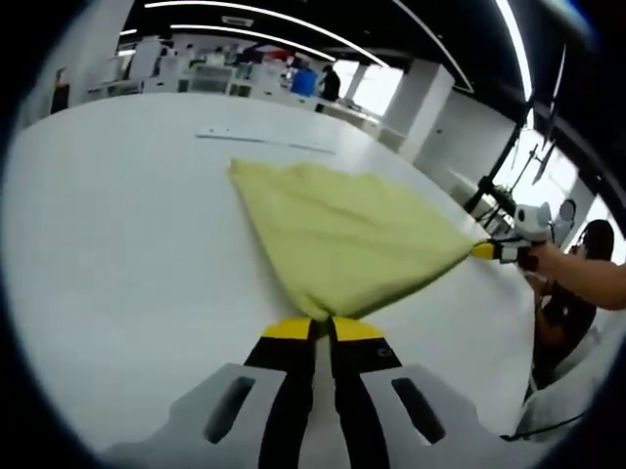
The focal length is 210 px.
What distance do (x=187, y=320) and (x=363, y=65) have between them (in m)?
6.715

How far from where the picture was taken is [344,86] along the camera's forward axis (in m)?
5.064

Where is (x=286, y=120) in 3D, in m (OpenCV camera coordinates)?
(-0.102, -0.321, 0.535)

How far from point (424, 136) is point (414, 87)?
107.5 centimetres

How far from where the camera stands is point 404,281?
0.576 ft

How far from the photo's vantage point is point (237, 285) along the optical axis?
123 millimetres

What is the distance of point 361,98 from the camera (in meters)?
4.811

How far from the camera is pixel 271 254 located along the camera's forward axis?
147 millimetres

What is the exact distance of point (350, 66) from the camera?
4.779 metres

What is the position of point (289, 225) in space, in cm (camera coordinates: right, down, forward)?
(-2.8, -0.6, 17.6)

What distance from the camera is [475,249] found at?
30.2cm

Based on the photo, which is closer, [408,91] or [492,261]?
[492,261]

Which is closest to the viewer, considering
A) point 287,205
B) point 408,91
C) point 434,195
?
point 287,205

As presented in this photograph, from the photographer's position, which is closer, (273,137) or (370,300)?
(370,300)

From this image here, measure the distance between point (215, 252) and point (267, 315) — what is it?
2.32 inches

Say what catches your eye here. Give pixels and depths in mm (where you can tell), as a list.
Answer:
- yellow-green garment (342,234): 194 mm
- large white table (117,254)

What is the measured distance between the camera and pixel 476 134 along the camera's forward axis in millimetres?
3156

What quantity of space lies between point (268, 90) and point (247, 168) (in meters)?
2.093
